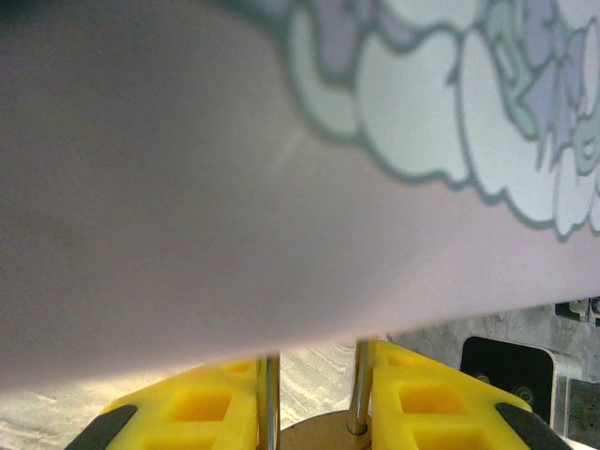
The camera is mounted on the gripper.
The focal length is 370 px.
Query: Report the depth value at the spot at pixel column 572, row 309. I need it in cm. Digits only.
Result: 24.8
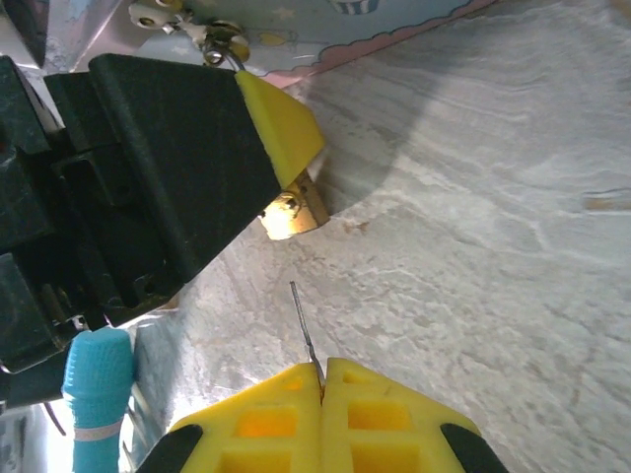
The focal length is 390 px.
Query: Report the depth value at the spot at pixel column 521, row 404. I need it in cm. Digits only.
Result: 9.2
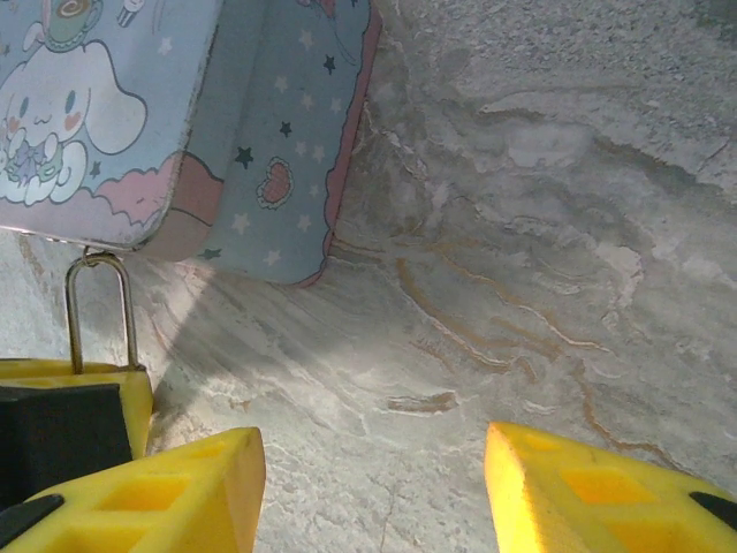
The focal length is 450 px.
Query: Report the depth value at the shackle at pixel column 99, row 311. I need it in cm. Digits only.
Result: 24.7
